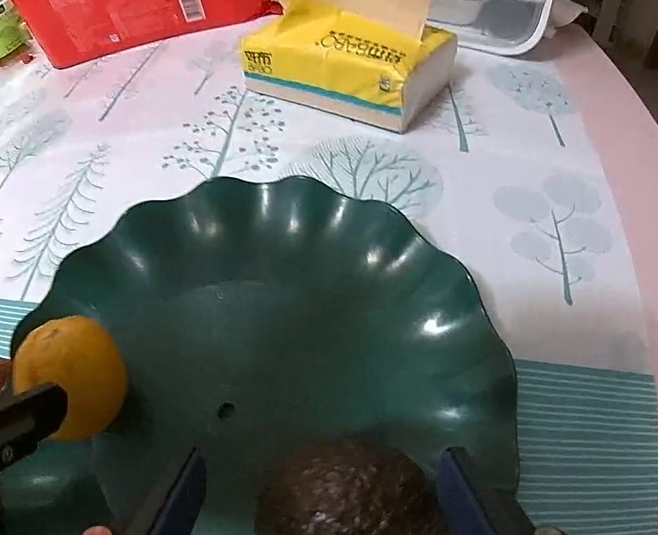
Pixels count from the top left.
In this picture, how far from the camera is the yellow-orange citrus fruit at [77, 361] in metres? 0.139 metres.
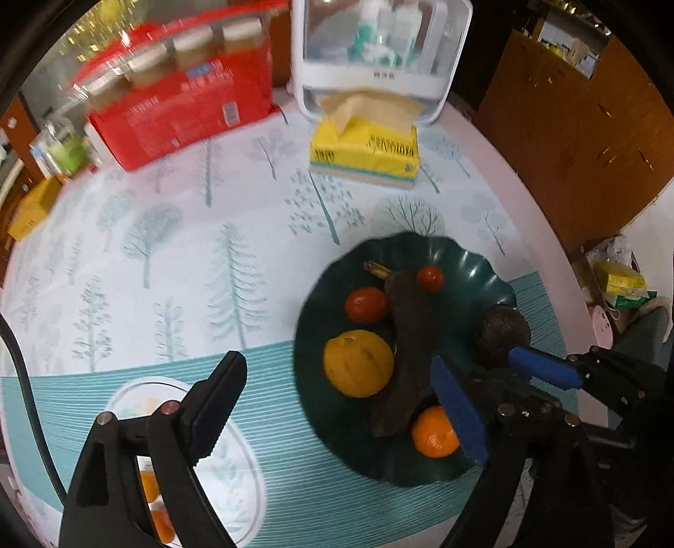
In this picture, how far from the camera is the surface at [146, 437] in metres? 0.053 metres.
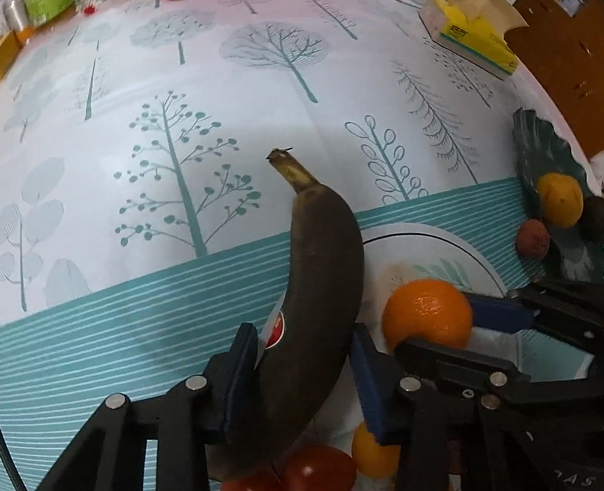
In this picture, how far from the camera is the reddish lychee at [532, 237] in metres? 0.160 metres.
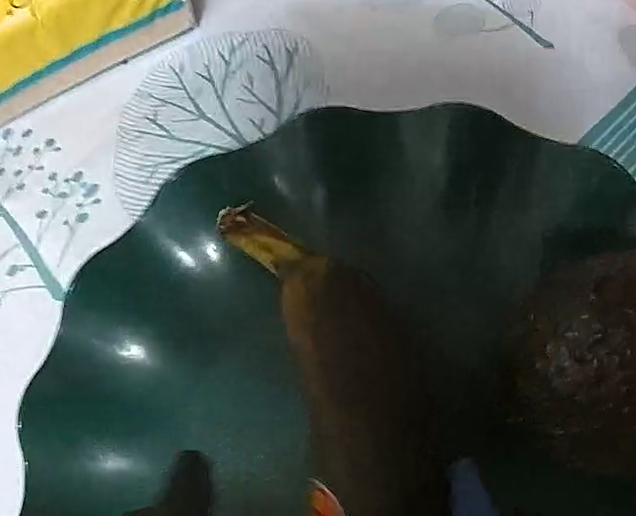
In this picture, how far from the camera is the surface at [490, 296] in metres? 0.161 metres.
